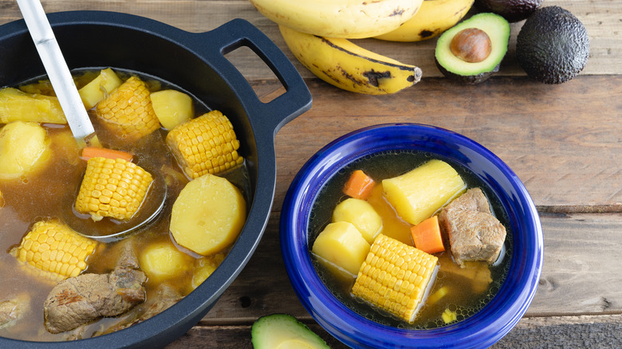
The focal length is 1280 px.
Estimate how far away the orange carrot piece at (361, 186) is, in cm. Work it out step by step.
Edges: (363, 171), (348, 196)
Actual span ≈ 2.4 cm
Span in the image = √((363 - 348)² + (196 - 171)²) = 29 px
Depth = focal length · actual span / span in the image = 1280 · 2.4 / 29 = 105.9 cm
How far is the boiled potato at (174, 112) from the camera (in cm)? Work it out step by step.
Edges: (156, 91), (174, 127)
Actual span ≈ 3.3 cm
Span in the image = √((174 - 156)² + (127 - 91)²) = 40 px
Depth = focal length · actual span / span in the image = 1280 · 3.3 / 40 = 105.6 cm
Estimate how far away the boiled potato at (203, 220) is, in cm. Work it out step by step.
Edges: (207, 174), (207, 256)
Actual span ≈ 6.4 cm
Span in the image = 256 - 174 = 82 px
Depth = focal length · actual span / span in the image = 1280 · 6.4 / 82 = 99.9 cm
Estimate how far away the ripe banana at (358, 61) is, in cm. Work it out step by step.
Edges: (278, 27), (419, 80)
Actual span ≈ 12.8 cm
Span in the image = √((419 - 278)² + (80 - 27)²) = 151 px
Depth = focal length · actual span / span in the image = 1280 · 12.8 / 151 = 108.5 cm
